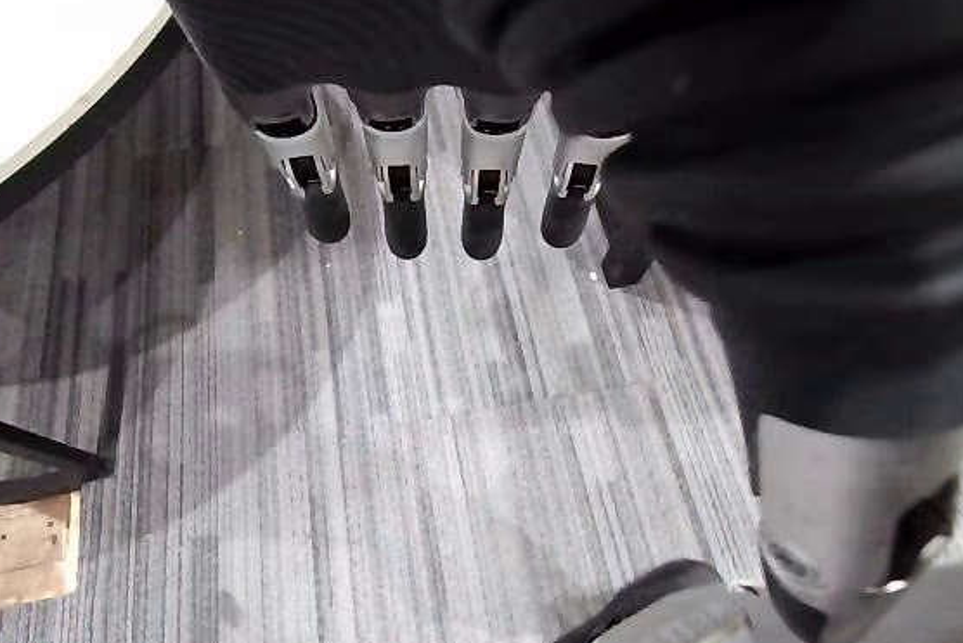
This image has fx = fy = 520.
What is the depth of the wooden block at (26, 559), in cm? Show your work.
Physical size ≈ 10.1 cm
Edge pixels: (26, 503), (26, 602)
Apparent size = 602 - 503 = 99 px
Depth = focal length · physical size / apparent size = 520 · 10.1 / 99 = 53.1 cm
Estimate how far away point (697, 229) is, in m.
0.062
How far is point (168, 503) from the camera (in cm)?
56.0
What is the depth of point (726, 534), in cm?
54.9
